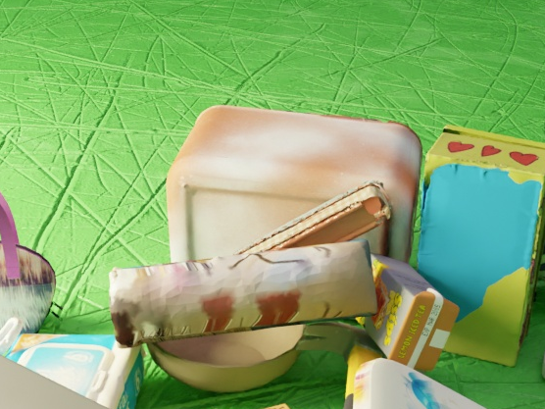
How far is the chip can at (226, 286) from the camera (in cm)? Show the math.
Edge pixels: (110, 308), (373, 278)
True size across the line of sight ~ 23.5 cm
Apparent size = sqrt((373 - 110)**2 + (308 - 278)**2) = 265 px
Focal length ~ 900 px
Distance = focal length * true size / apparent size = 900 * 23.5 / 265 = 79.8 cm
